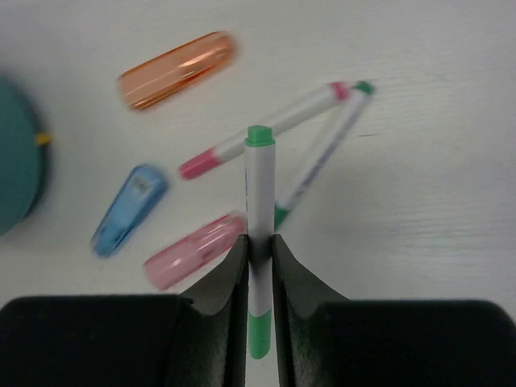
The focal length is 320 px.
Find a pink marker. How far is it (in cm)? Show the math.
Pixel: (189, 254)
Edges: (188, 234), (206, 263)
Apparent size = sqrt((206 - 188)^2 + (263 - 234)^2) = 34 px
Actual size ≈ 2.4 cm
Depth = focal length * actual size / apparent size = 320 * 2.4 / 34 = 22.6 cm
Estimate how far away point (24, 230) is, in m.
0.272
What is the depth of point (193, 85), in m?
0.220
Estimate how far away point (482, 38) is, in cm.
17.8
